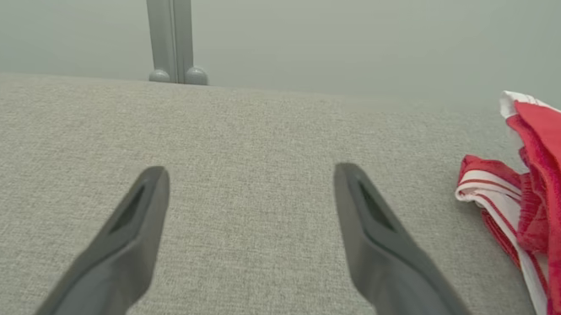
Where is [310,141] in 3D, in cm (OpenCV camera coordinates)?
(2.4, -1.2, 33.8)

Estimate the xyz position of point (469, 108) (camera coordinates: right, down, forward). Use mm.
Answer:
(188, -49, 434)

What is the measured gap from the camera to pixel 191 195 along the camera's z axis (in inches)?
10.53

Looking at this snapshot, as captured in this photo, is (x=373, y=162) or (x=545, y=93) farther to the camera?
(x=545, y=93)

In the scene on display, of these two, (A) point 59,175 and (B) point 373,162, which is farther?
(B) point 373,162

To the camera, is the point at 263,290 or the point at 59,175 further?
the point at 59,175

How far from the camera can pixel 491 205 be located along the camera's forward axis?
26.4cm

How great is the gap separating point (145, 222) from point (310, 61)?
67.4 cm

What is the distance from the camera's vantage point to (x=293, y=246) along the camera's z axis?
0.802ft

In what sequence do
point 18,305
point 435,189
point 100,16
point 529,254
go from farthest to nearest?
point 100,16
point 435,189
point 529,254
point 18,305

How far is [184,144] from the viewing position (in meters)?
0.315

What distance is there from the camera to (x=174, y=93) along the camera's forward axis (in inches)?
16.16

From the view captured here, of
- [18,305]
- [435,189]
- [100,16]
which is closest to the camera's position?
[18,305]

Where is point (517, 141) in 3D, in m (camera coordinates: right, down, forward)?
(0.204, -0.014, 0.380)

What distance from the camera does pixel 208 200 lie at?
0.267 metres

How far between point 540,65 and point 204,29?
567 millimetres

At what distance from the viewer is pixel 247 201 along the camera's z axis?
0.884 feet

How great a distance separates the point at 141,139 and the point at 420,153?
0.718 feet

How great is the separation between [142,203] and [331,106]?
331mm

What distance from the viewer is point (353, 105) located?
1.352 ft

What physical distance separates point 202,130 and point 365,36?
0.459 metres

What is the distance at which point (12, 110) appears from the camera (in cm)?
34.0

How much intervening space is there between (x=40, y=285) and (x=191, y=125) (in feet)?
0.570
